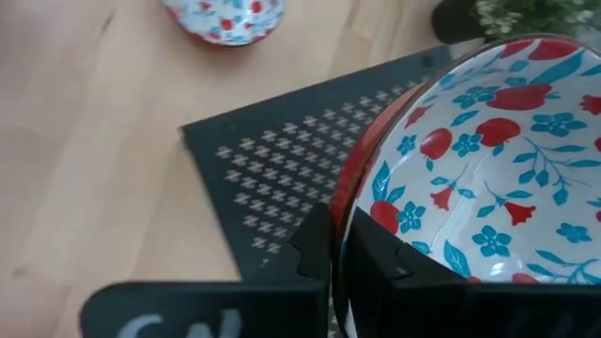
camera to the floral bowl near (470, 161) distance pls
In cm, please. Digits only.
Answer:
14
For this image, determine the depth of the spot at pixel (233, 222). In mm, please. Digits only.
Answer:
199
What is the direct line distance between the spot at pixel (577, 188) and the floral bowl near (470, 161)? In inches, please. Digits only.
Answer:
2
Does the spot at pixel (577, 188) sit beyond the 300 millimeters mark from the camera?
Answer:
No
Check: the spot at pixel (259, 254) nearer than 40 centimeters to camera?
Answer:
Yes
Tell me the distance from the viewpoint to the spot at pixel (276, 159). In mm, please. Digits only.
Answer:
209
